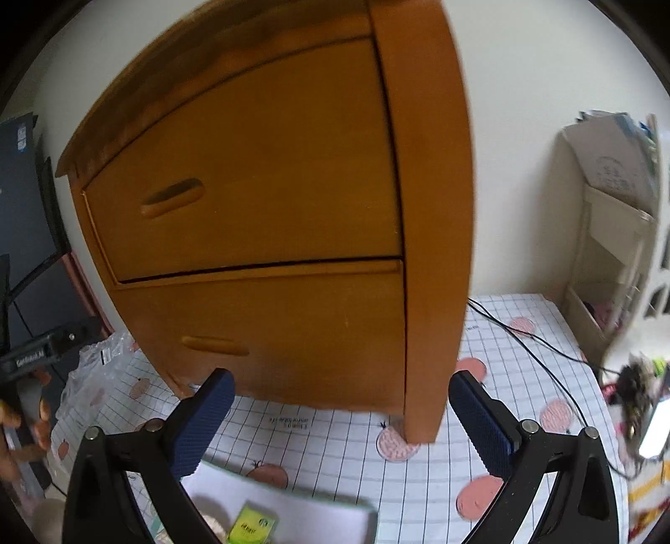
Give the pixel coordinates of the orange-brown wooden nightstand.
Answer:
(431, 209)

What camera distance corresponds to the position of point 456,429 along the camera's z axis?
30.6cm

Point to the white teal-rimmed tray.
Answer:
[318,517]

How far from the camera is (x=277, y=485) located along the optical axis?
0.866 ft

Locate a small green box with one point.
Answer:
(250, 527)
